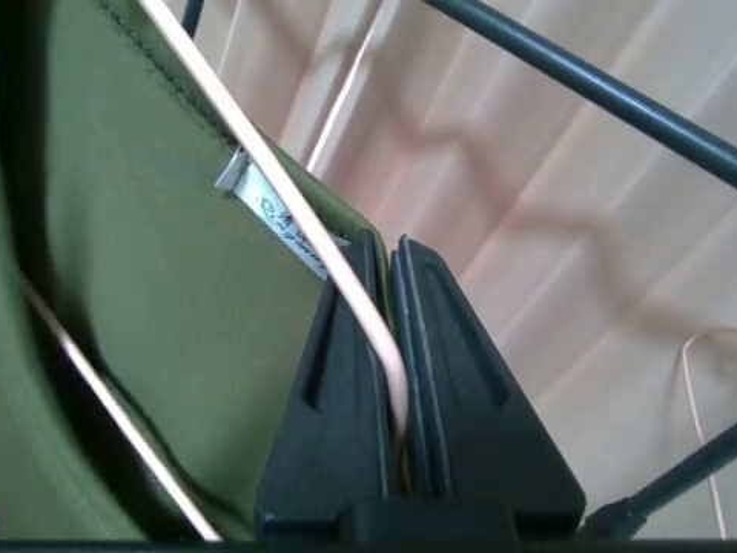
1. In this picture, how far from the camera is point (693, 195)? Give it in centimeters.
about 53.3cm
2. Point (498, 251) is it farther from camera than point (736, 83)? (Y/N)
Y
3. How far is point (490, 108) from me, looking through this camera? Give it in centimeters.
about 59.6cm
